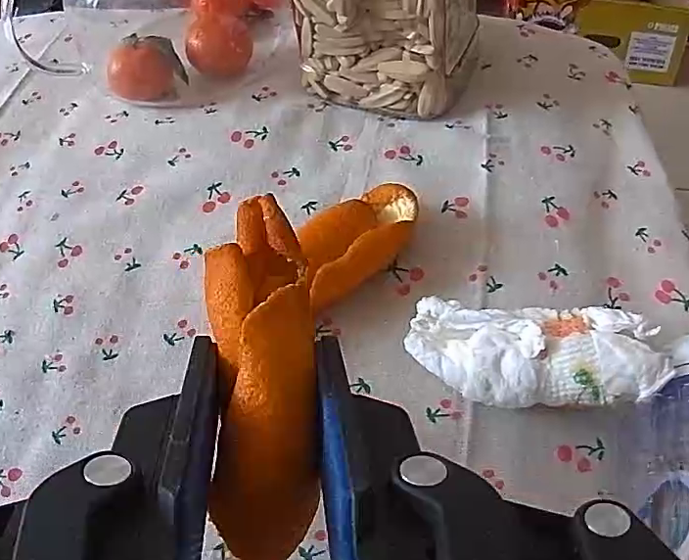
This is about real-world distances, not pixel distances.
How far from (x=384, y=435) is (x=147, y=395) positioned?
0.517 ft

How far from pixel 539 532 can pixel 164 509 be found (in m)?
0.050

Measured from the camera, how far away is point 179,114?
31.9 cm

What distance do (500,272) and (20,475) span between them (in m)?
0.209

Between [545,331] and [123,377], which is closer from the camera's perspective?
[545,331]

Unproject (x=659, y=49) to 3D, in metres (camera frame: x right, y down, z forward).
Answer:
(0.467, -0.314, 0.745)

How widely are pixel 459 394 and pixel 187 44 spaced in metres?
0.234

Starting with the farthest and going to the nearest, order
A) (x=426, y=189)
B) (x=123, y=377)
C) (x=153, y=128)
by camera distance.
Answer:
(x=153, y=128) → (x=426, y=189) → (x=123, y=377)

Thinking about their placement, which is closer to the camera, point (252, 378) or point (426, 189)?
point (252, 378)

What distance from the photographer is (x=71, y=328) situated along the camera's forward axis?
0.794ft

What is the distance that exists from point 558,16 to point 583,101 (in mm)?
528

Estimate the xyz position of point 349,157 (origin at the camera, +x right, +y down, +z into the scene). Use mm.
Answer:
(3, -59, 290)

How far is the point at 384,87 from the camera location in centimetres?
29.6

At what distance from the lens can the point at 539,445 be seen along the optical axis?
0.202 metres

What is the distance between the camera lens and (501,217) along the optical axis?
0.856 feet

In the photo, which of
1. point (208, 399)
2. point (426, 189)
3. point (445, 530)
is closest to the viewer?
point (445, 530)

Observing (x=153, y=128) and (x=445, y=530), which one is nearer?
(x=445, y=530)

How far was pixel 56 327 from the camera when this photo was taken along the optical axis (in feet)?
0.795

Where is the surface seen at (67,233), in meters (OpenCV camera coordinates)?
(-0.135, -0.021, 0.273)

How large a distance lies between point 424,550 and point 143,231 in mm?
232

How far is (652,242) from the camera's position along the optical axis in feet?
0.837

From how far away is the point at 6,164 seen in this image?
0.307 meters

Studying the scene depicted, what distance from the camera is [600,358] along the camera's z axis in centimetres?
18.4
